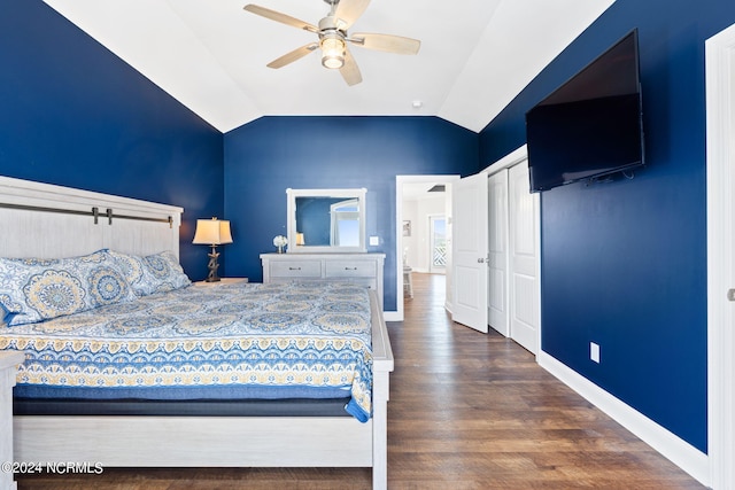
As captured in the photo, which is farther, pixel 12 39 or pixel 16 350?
pixel 12 39

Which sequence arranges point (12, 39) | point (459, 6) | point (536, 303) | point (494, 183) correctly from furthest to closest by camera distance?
point (494, 183) > point (536, 303) > point (459, 6) > point (12, 39)

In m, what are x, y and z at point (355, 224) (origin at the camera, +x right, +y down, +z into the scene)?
(-0.17, -0.29, 5.02)

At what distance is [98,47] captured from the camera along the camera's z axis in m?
2.69

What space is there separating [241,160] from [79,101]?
8.12 feet

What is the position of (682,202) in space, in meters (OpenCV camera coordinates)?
(1.57, -0.21, 1.76)

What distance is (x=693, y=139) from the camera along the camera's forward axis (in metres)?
1.69

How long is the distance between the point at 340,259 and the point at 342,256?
56mm

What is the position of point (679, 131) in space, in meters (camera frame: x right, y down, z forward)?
(1.56, -0.57, 1.77)

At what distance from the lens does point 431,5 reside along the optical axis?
8.77 feet

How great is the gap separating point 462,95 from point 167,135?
328 cm

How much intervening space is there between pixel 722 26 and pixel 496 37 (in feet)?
5.64

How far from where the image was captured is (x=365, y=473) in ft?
5.64

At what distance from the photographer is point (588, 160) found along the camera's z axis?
220 centimetres

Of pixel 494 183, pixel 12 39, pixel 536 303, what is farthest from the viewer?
pixel 494 183

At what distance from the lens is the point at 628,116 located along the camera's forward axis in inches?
74.7

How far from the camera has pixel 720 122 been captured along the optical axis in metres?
1.56

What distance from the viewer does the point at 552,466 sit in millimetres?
1765

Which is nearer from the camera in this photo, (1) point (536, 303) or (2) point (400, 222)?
(1) point (536, 303)

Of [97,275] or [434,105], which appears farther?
[434,105]

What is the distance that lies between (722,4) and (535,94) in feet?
5.78

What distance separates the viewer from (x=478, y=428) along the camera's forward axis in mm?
2121

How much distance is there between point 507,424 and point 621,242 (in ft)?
4.34
